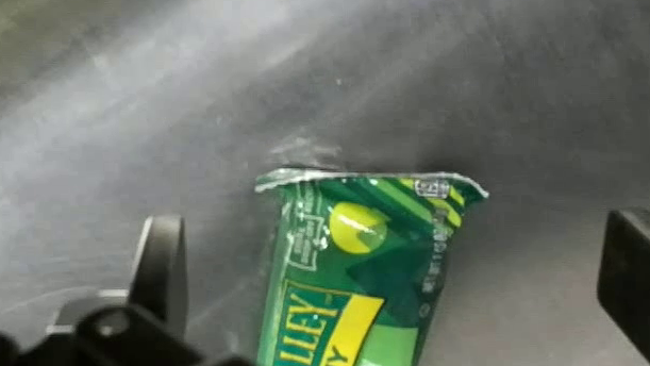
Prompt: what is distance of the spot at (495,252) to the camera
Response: 0.220 m

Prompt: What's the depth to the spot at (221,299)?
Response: 0.221 m

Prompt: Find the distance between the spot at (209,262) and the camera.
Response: 0.218 m

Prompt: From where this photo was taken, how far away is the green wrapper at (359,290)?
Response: 0.197 m

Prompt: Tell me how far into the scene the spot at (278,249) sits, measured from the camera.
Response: 0.205 m

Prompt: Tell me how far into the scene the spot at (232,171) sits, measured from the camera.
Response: 0.210 m

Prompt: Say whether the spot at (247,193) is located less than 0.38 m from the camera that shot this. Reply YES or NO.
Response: YES

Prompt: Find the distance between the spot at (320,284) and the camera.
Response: 0.197 m

